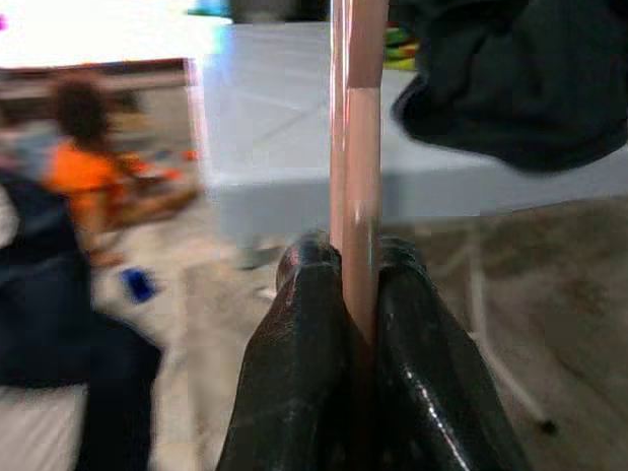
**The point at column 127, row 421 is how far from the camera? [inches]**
13.9 inches

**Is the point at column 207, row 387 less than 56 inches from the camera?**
yep

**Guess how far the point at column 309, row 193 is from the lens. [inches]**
10.3 inches

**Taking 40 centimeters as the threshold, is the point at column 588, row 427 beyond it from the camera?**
yep

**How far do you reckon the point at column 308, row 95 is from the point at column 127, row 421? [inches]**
13.3 inches

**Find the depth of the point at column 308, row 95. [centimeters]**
40.8 centimeters

